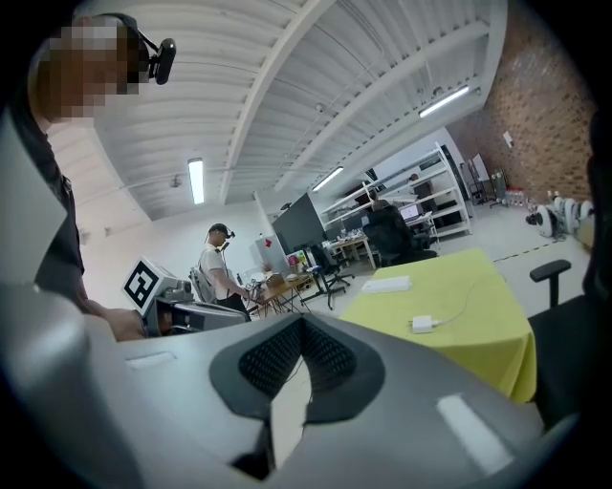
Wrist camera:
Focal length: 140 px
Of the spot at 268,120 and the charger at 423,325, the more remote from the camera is the spot at 268,120.
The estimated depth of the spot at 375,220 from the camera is 1.7 m.
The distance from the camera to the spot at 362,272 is 3.0 m.
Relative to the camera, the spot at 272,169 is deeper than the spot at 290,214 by 0.6 m.
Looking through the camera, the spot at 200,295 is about 1.2 m away.
